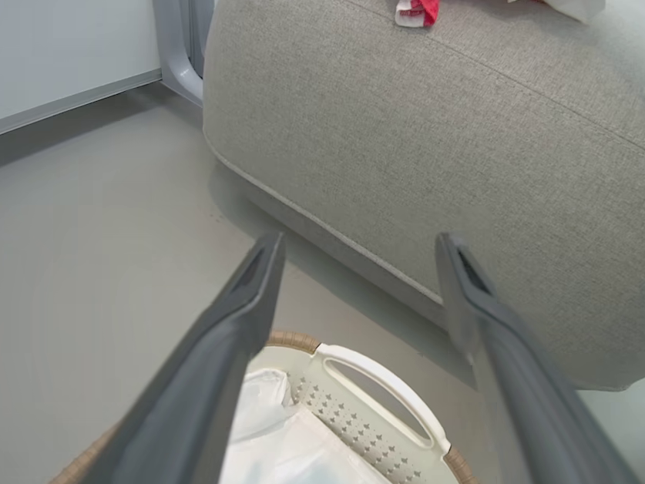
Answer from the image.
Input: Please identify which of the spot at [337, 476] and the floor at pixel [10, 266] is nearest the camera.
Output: The spot at [337, 476].
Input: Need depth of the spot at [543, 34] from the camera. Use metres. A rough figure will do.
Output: 0.28 metres.
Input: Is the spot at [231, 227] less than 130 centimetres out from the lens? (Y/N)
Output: Y.
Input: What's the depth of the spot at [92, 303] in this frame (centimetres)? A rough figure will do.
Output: 44 centimetres.
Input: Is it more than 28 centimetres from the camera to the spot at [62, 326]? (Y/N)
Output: Y.
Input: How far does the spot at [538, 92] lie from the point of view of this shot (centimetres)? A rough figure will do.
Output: 26 centimetres.
